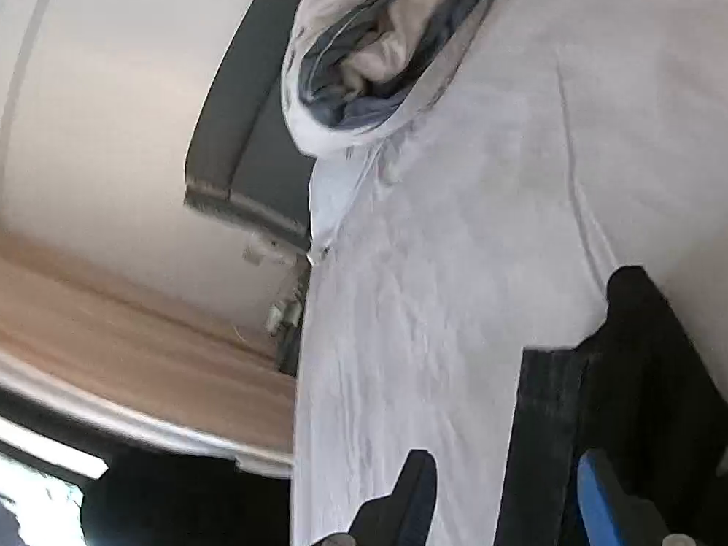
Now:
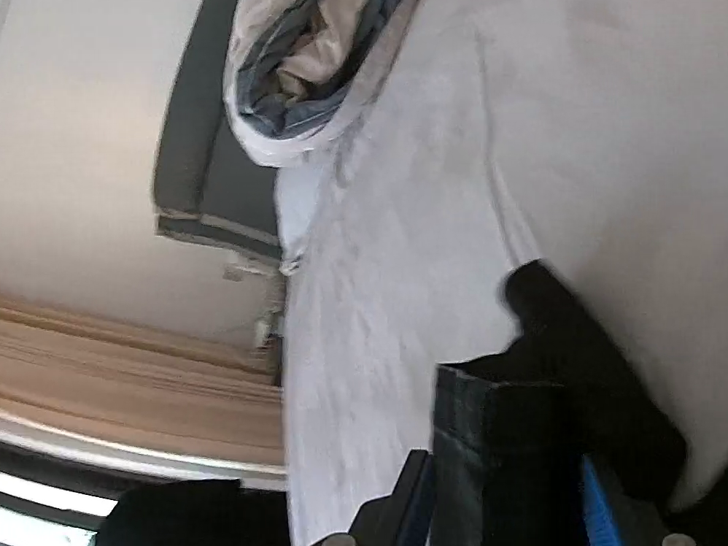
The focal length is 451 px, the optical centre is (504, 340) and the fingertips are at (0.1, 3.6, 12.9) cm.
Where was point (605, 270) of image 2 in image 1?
[685, 284]
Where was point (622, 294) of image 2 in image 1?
[697, 302]
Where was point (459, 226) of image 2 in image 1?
[536, 236]
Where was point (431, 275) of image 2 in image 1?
[502, 276]
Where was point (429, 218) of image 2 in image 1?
[501, 225]
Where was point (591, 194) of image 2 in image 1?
[674, 224]
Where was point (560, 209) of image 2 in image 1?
[642, 233]
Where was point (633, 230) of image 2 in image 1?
[710, 254]
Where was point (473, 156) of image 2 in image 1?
[555, 176]
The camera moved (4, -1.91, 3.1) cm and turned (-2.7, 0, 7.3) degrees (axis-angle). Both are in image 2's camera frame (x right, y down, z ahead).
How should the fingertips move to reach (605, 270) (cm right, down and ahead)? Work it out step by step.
Match in image 1: (685, 284)
Lens distortion: too large to triangulate
Estimated depth: about 15.9 cm
Right of the camera = (x - centre x) * depth / focal length = (605 - 504) * 15.9 / 451 = 3.6 cm
Down from the camera = (y - centre y) * depth / focal length = (270 - 340) * 15.9 / 451 = -2.5 cm
Offset = (right, down, depth) - fingertips = (3.6, -2.5, 15.9) - (0.1, 3.6, 12.9) = (3.5, -6.1, 3.0) cm
Between the fingers? no
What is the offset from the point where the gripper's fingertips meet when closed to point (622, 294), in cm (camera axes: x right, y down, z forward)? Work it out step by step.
Match in image 1: (697, 302)
Lens distortion: too large to triangulate
Estimated depth: about 15.0 cm
Right of the camera: about 4.1 cm
Down from the camera: about -1.6 cm
Offset = (right, down, depth) - fingertips = (4.1, -1.6, 15.0) - (0.1, 3.6, 12.9) = (4.0, -5.2, 2.1) cm
Between the fingers? no
